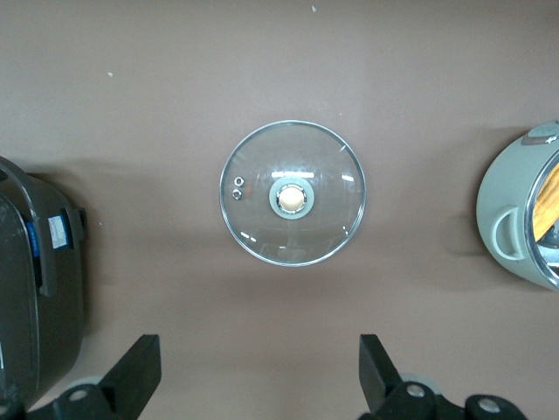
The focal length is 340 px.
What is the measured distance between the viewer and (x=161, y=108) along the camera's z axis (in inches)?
21.48

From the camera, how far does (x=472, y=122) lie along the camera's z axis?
539mm

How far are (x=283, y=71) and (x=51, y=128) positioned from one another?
39.2cm

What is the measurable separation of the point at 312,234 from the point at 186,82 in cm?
32.0

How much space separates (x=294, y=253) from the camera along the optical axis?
57.5 cm

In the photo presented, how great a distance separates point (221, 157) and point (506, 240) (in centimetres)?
43.9

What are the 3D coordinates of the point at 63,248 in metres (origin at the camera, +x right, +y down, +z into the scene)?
(-0.319, 0.050, 0.489)

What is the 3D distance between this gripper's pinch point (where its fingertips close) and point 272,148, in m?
0.422

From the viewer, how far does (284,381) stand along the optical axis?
1.992 ft

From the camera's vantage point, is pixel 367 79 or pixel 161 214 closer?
pixel 367 79

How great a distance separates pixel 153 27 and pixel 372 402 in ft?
1.940

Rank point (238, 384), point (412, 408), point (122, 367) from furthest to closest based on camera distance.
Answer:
point (238, 384) > point (122, 367) > point (412, 408)

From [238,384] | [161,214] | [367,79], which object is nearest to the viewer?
[367,79]

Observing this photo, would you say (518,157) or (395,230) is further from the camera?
(395,230)

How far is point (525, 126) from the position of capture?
53.8 centimetres

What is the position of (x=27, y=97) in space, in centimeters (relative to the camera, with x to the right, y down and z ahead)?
(-41.5, -18.9, 54.7)

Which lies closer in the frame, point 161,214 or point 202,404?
point 161,214

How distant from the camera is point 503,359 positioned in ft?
1.949

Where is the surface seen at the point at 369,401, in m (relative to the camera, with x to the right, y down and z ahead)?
(0.035, 0.076, 0.136)

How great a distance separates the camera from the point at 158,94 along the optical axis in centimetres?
54.3

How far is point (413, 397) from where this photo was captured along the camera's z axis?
0.329ft

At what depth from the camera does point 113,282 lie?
1.930 feet

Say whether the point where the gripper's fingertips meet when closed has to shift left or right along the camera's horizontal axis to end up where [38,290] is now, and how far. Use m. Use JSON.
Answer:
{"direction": "left", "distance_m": 0.313}

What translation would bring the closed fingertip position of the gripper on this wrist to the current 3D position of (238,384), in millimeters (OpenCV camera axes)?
(-70, 246, 445)

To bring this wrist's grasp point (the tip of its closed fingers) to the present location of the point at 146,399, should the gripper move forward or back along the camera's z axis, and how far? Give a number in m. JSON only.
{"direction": "back", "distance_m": 0.030}

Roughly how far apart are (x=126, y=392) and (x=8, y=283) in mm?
422

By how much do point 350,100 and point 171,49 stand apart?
29.5cm
